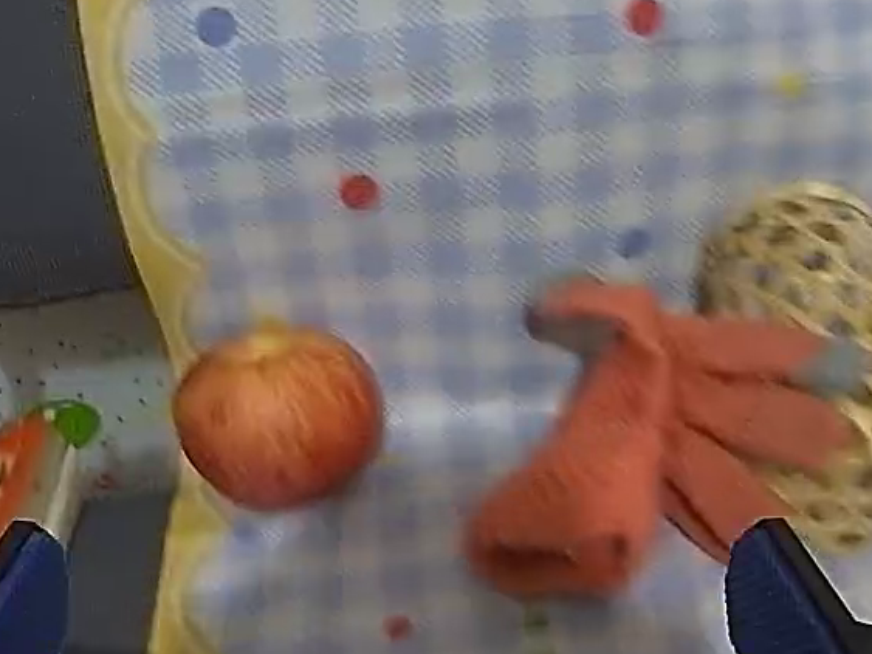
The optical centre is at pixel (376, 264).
**Question:** From the gripper camera's point of view, where exactly is the red apple? Please answer with x, y, z in m using the axes x forward, y right, z down.
**Answer:** (0.356, -0.040, 0.046)

